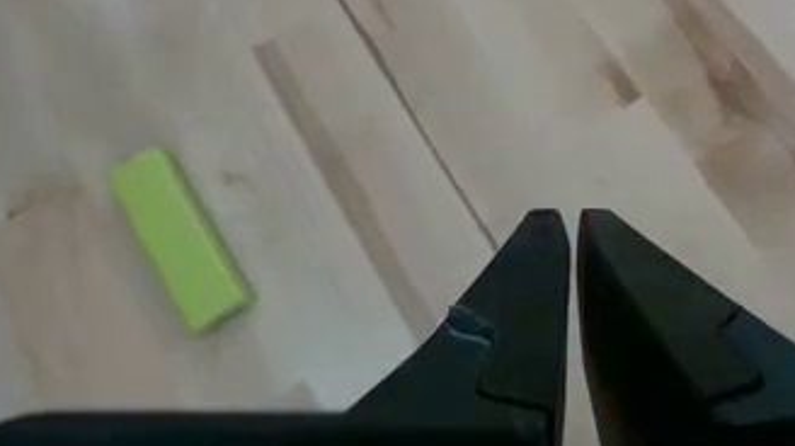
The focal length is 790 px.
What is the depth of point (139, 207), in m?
0.313
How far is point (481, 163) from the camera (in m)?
0.328
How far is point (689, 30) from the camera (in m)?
0.344
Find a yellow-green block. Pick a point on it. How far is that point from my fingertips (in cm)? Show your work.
Where the fingertips would meet: at (585, 251), depth ≈ 10.9 cm
Yellow-green block: at (178, 233), depth ≈ 30.9 cm
Ahead = object depth - fingertip depth = 30.9 - 10.9 = 20.0 cm
Right of the fingertips ≈ -14.0 cm
Down from the fingertips ≈ 2.8 cm
Total distance = sqrt(ahead^2 + right^2 + down^2) = sqrt(20.0^2 + (-14.0)^2 + 2.8^2) = 24.6 cm
